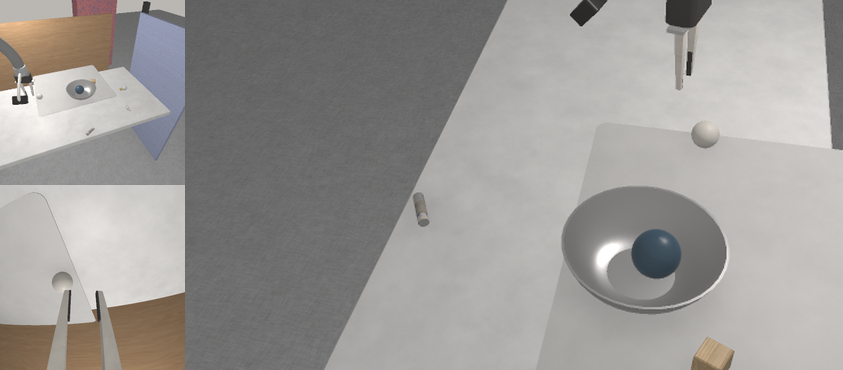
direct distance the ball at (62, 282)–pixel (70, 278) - 0.018 meters
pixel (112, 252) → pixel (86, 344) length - 0.508 meters
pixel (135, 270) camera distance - 0.234 meters
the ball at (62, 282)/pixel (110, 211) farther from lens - the ball at (62, 282)
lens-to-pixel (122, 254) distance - 0.201 meters
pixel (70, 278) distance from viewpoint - 0.208 meters
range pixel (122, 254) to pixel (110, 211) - 0.077 meters
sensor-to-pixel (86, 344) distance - 0.546 meters
